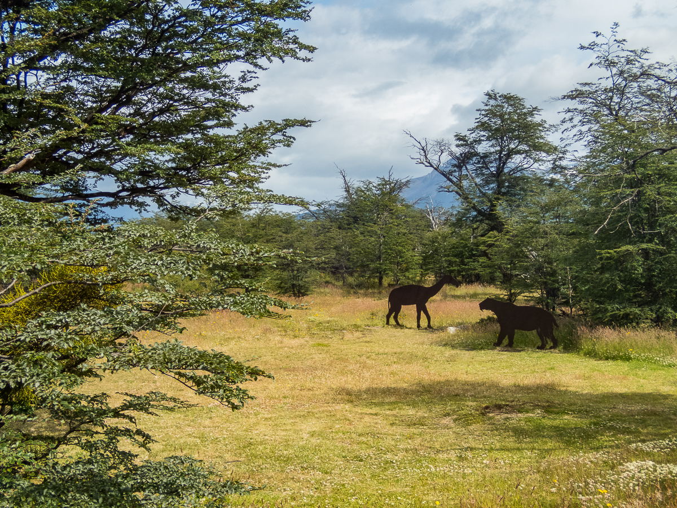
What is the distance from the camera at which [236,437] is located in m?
7.34

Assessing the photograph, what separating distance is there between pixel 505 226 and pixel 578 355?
9306 mm

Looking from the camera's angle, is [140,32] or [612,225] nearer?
[140,32]

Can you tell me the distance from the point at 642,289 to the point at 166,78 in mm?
15524

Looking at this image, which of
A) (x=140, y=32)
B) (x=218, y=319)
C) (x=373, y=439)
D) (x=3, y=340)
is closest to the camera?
(x=3, y=340)

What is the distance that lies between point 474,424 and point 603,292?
29.7 ft

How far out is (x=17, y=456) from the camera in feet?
10.6

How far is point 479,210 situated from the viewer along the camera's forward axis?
100 ft

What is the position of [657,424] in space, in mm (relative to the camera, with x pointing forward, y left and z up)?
(6863, -5533, -2960)

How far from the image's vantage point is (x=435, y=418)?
26.4 ft

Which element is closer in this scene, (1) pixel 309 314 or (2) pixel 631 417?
(2) pixel 631 417

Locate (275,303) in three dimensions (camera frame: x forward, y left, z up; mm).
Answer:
(4492, 721, -567)

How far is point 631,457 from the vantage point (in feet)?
17.4

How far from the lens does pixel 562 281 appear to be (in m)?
15.5

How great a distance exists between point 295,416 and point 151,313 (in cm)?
514

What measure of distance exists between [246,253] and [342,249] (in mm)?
30421

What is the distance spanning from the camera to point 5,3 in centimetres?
894

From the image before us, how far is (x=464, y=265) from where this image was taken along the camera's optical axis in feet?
108

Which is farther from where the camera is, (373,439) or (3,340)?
(373,439)

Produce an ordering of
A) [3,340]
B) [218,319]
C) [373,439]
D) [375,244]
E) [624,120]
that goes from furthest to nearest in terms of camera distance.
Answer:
[375,244] > [218,319] > [624,120] > [373,439] > [3,340]

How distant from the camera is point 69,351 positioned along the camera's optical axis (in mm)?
4082

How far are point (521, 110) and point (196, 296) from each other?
1240 inches

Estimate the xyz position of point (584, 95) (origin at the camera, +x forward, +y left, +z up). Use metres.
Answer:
(22.12, -13.74, 8.88)
